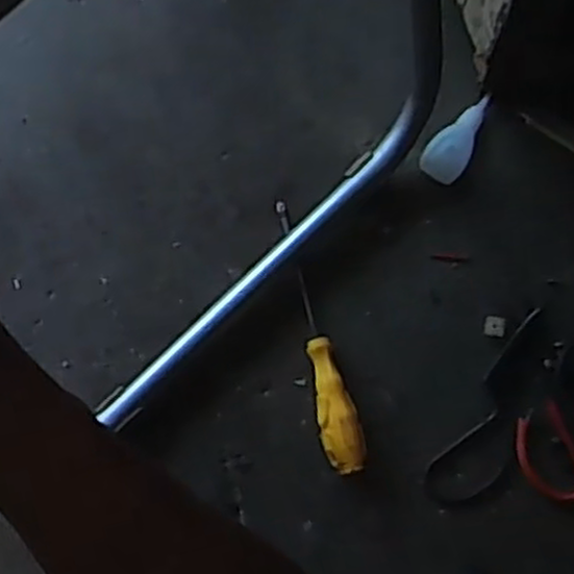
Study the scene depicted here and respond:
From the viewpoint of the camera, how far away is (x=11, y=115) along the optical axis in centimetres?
66.1

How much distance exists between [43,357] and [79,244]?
0.312 feet

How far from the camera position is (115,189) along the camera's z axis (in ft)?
2.139

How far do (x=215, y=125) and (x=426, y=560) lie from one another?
0.390 m

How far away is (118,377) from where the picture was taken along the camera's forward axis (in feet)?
2.028

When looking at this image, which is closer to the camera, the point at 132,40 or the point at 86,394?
the point at 86,394

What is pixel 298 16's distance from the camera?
681 millimetres

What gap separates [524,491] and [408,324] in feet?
0.534

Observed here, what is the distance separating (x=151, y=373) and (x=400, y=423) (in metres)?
0.200

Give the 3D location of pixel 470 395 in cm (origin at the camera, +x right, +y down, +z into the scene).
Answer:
(14.8, 8.8, 62.3)

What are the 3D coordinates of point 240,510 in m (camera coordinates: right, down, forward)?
(-0.037, 0.177, 0.613)

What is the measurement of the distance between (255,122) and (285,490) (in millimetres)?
301

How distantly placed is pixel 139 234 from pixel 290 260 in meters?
0.125

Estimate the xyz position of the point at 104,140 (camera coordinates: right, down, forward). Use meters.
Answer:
(-0.147, -0.118, 0.660)

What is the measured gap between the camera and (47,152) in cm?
65.6

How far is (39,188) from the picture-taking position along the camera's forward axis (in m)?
0.651

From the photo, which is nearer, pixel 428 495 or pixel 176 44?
pixel 428 495

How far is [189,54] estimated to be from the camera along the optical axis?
26.57 inches

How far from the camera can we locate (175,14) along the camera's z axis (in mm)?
681

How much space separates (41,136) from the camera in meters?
0.659
